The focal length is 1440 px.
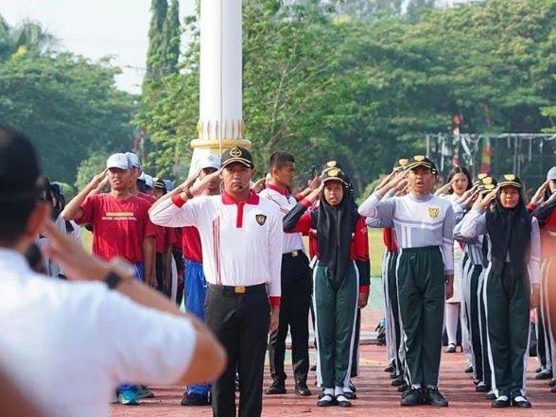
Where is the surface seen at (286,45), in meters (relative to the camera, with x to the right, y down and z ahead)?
(0.24, -4.30, 38.04)

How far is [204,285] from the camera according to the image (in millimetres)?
11745

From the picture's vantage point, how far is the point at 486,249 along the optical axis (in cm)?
1245

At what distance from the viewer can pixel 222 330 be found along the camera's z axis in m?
9.42

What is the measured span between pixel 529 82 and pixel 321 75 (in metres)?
24.9

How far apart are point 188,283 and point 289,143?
1162 inches

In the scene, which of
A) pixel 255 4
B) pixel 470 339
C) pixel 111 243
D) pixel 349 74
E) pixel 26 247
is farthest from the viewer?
pixel 349 74

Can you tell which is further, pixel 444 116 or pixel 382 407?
pixel 444 116

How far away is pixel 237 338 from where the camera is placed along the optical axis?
9482 mm

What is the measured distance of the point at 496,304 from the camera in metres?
12.4

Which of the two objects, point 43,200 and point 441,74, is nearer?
point 43,200

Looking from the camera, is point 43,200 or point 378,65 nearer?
point 43,200

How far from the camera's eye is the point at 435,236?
12.1 metres

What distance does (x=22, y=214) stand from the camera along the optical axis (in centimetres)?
258

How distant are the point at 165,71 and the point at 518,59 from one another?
16.1 metres

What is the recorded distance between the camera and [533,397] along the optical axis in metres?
13.0

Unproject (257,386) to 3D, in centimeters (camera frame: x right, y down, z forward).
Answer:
(-13, 118, 951)

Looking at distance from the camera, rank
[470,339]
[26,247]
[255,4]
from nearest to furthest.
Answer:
[26,247] → [470,339] → [255,4]

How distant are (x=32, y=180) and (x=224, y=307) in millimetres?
6825

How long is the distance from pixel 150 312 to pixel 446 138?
5637 cm

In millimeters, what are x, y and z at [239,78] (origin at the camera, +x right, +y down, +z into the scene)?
(-465, -1573, 17450)

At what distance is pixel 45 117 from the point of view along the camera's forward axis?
65.9m

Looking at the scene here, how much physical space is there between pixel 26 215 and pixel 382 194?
9835mm
